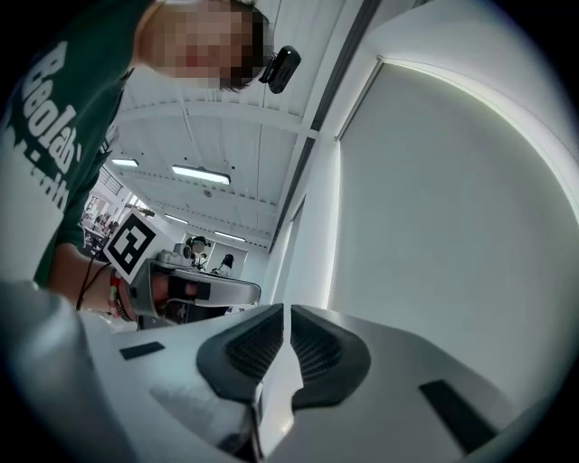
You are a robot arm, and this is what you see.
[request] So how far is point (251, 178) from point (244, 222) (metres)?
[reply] They're about 1.808 m apart.
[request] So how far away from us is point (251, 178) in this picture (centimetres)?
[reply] Approximately 214.3 cm.
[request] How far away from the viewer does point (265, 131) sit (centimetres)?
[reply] Point (265, 131) sits about 136.8 cm away.
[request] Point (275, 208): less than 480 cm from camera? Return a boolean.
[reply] true
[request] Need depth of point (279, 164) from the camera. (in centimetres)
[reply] 178.9 cm from the camera.
